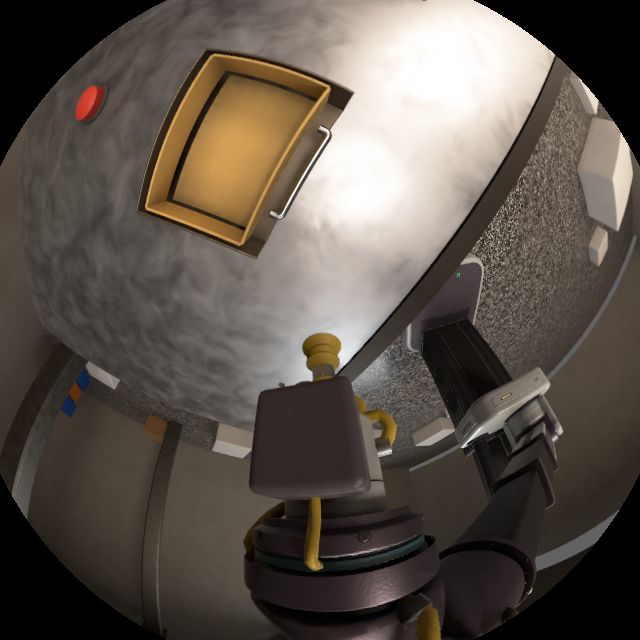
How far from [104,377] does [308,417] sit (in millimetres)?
2479

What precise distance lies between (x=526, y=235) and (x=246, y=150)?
180.9 centimetres

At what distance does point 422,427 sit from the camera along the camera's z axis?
2603 millimetres

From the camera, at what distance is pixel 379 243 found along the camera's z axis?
0.230 meters

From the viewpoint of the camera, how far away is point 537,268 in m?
1.099

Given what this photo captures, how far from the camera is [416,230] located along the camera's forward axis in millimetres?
220

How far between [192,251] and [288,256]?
0.395 feet

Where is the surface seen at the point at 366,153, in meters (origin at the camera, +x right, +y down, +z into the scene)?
(0.047, -0.169, 0.168)

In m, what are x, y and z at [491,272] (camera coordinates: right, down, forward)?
(1.199, -0.332, 1.133)

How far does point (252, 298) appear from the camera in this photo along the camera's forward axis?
0.266m

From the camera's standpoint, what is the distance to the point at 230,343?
0.312 m

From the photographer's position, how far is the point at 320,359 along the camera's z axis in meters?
0.118

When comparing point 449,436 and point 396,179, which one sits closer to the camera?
point 396,179

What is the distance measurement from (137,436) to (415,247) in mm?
4234

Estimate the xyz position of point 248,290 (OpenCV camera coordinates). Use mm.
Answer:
(-90, -37, 258)

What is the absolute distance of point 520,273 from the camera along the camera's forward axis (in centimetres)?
113.3

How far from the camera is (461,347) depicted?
0.890 meters

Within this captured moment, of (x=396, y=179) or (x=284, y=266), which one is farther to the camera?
(x=284, y=266)

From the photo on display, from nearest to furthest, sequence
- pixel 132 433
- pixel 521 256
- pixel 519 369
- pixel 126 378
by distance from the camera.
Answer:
pixel 126 378 < pixel 521 256 < pixel 519 369 < pixel 132 433

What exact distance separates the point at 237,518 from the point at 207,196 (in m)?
4.033

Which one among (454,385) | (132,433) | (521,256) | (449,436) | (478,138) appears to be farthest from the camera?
(449,436)

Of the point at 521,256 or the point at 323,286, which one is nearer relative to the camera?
the point at 323,286

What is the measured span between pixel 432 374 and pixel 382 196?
1088 mm
